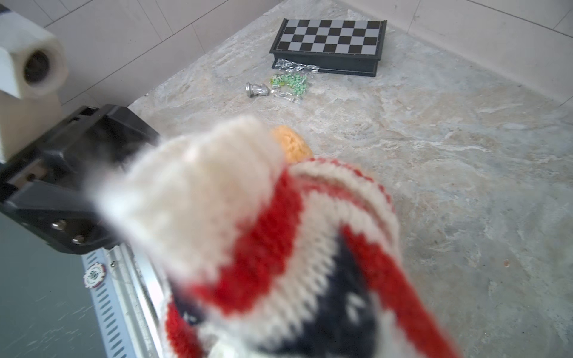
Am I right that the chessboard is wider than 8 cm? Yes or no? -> yes
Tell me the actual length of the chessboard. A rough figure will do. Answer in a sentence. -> It comes to about 25 cm.
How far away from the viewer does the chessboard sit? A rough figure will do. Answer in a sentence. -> It's 45 cm away.
